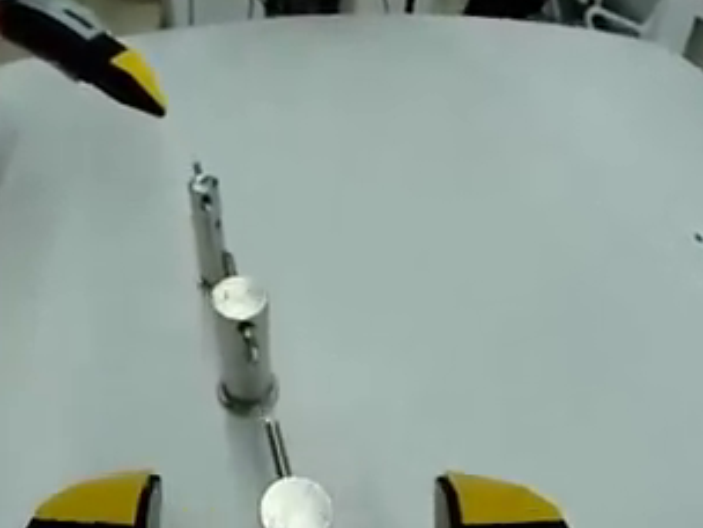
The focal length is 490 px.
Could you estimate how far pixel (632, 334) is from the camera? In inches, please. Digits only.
10.1
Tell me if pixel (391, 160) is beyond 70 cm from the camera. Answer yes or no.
No.
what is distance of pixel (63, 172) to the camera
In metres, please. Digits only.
0.306
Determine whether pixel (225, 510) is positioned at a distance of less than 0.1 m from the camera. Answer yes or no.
No.
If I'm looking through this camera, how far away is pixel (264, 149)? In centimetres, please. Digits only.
34.3
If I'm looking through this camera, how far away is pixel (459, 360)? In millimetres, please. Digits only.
232
